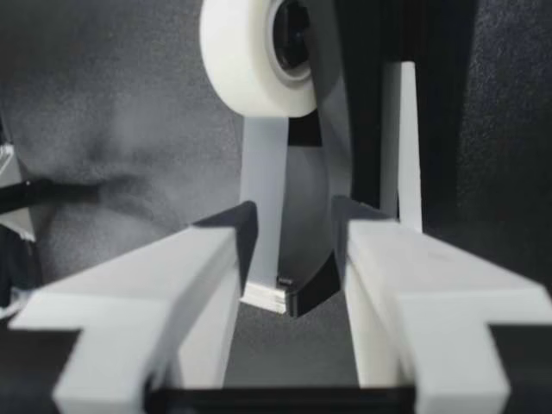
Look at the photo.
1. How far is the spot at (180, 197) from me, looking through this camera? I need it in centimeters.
31.2
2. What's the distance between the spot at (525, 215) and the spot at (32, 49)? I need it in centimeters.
32.0
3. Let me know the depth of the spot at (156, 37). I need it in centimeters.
28.6
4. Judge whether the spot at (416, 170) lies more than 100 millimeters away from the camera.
Yep
